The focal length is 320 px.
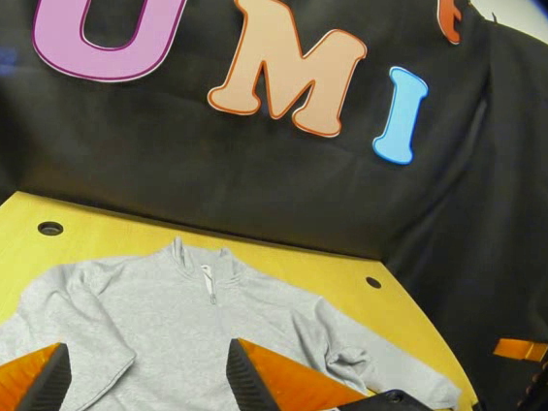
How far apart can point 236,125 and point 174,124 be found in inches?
4.86

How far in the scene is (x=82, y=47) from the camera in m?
0.417

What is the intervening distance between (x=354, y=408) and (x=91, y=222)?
624mm

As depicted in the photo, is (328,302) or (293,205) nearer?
(328,302)

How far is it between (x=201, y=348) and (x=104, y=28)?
62.7 cm

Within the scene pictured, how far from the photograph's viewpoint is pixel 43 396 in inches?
2.69

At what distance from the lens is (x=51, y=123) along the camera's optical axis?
0.470m

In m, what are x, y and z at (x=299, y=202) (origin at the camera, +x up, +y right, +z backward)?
(0.009, 0.061, -0.740)

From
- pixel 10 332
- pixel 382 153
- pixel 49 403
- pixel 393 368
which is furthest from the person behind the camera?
pixel 382 153

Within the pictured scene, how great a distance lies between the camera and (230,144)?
620 millimetres

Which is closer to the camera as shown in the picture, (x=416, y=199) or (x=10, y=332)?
(x=10, y=332)

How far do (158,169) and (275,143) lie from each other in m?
0.254

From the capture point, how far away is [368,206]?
0.813 meters

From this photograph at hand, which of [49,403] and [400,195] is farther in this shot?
[400,195]

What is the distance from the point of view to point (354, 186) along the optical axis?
760mm

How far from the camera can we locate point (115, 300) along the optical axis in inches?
15.65

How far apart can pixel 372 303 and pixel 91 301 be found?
623 mm

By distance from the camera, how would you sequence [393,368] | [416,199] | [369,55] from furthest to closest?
[416,199]
[369,55]
[393,368]

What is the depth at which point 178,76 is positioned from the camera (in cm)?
51.1

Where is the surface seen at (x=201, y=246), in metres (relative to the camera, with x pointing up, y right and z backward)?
(-0.101, -0.154, -0.650)

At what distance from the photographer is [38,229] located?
45.4 cm

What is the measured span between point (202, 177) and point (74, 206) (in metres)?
0.297

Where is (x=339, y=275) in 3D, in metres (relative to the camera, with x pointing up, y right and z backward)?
(-0.196, 0.179, -0.775)
